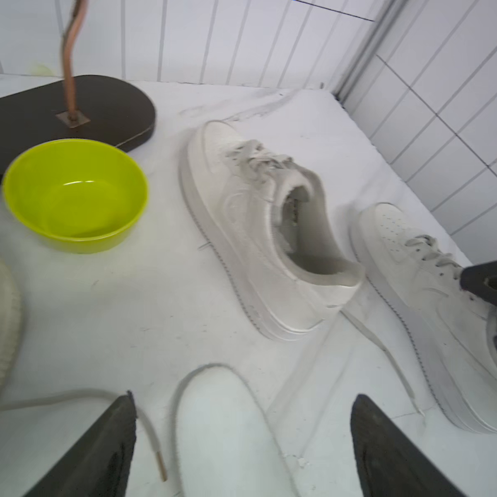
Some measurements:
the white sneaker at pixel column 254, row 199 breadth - 13 cm
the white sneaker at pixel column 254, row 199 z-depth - 25 cm
